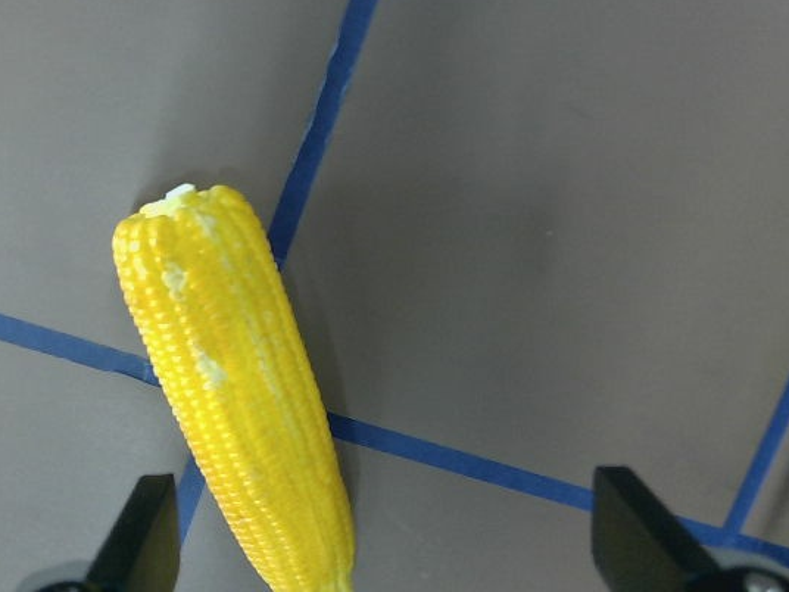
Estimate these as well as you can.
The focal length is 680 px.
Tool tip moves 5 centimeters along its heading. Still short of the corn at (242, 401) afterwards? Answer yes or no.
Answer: Yes
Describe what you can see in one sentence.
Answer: An ear of corn lies on a grey surface marked with crossing lines of tape, with the dark tips of my gripper visible at the bottom corners.
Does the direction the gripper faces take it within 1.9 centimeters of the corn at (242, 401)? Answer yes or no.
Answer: No
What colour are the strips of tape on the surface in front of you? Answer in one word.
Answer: Blue
